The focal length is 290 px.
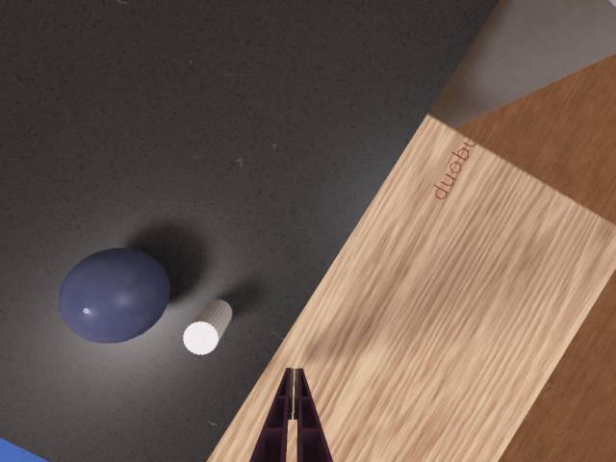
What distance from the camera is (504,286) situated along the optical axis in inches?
6.92

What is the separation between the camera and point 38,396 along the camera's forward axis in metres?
0.166

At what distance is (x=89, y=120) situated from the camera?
15.4 centimetres

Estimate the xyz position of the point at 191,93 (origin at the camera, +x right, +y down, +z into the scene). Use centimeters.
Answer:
(-6.2, -7.3, 15.5)

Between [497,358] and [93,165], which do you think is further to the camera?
[497,358]

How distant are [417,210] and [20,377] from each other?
0.245m

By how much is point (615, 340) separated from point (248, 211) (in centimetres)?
144.7

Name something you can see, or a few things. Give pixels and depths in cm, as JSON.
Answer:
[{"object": "ball", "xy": [114, 295], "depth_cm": 12.1}, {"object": "cap", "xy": [208, 327], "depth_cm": 13.5}]

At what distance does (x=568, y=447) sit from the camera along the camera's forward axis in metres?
1.042

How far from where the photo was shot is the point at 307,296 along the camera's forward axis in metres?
0.168

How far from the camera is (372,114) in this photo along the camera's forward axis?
16.1 cm

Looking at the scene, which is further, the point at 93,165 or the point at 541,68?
the point at 541,68

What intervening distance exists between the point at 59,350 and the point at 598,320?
143.5 cm

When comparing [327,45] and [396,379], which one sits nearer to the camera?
[327,45]

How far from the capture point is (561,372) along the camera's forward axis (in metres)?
1.014

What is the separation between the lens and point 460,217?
0.559 ft

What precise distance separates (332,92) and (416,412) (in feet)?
0.645

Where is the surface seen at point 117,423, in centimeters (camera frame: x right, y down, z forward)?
(-11.1, 11.2, 16.9)
